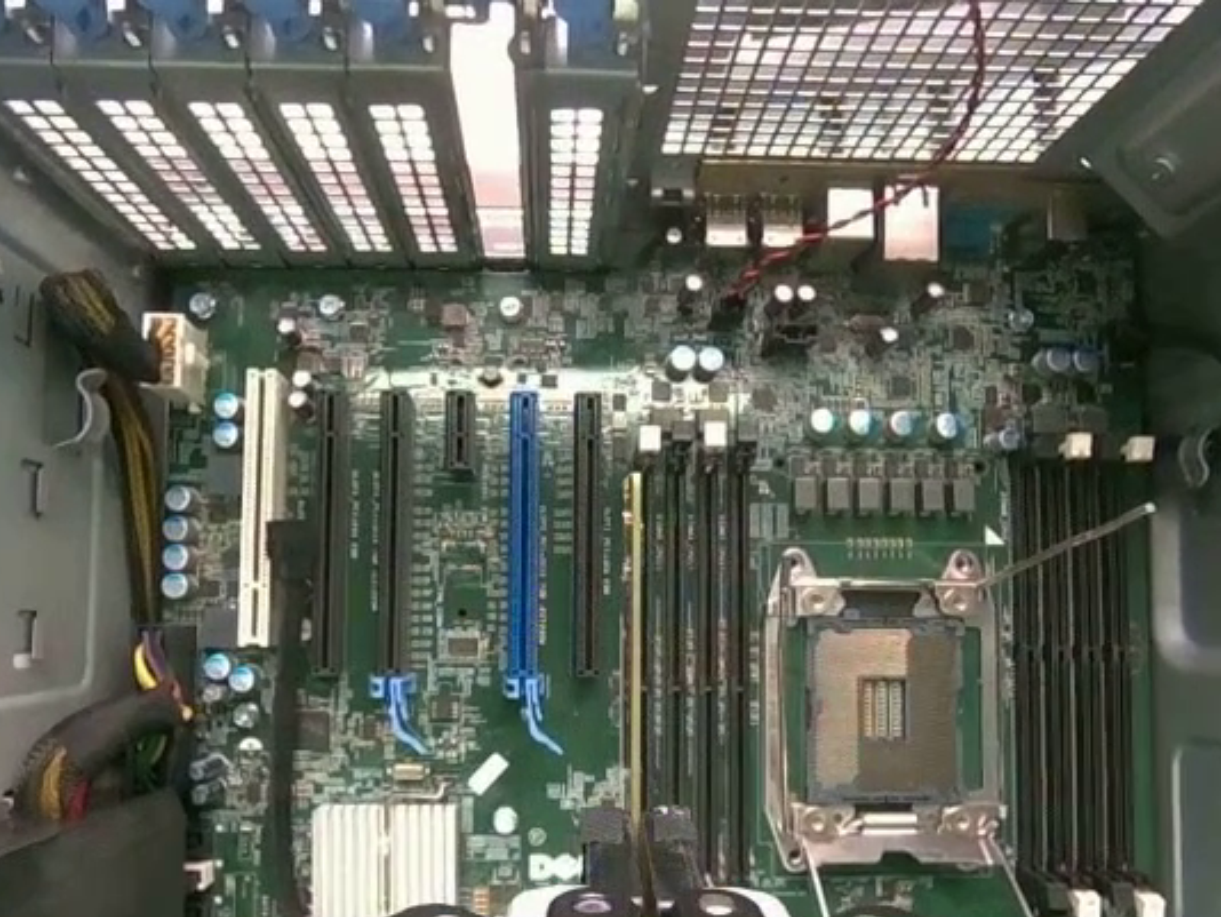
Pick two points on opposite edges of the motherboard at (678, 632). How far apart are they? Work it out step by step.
Physical span ≈ 30.5 cm
Edges: (199, 646), (1145, 619)
Span in the image = √((1145 − 199)² + (646 − 619)²) = 946 px
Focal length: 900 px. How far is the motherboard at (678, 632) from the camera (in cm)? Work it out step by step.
Depth = focal length × physical span / span in the image = 900 × 30.5 / 946 = 29.0 cm
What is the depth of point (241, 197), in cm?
24.6
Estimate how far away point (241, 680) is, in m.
0.277
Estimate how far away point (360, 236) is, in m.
0.271
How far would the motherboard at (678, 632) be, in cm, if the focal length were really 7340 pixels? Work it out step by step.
Depth = focal length × physical span / span in the image = 7340 × 30.5 / 946 = 236.6 cm
